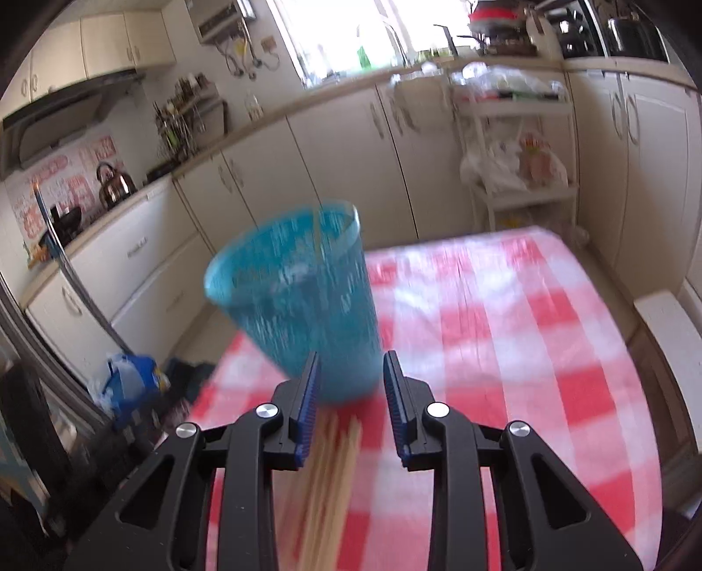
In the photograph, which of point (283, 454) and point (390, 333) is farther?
point (390, 333)

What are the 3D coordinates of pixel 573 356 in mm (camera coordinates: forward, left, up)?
(195, -218, -62)

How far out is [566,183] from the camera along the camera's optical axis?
0.609 meters

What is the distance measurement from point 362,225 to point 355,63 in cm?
98.0

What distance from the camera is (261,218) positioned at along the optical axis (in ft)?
4.008

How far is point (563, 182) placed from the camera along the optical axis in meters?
0.614

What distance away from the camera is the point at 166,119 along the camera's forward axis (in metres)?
1.212

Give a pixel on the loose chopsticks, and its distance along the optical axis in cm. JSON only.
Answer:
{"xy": [329, 479], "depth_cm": 19.3}

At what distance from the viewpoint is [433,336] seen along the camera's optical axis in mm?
287

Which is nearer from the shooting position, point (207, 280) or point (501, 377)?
point (207, 280)

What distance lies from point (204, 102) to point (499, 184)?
1.766 m

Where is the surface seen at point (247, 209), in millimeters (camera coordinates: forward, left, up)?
(1196, 516, 411)

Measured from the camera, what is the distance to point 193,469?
0.167 feet

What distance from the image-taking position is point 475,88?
512 millimetres

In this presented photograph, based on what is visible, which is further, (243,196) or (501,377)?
(243,196)

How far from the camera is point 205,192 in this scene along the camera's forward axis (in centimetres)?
115.9

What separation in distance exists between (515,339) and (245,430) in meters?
0.268

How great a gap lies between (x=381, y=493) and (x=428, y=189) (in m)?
1.017
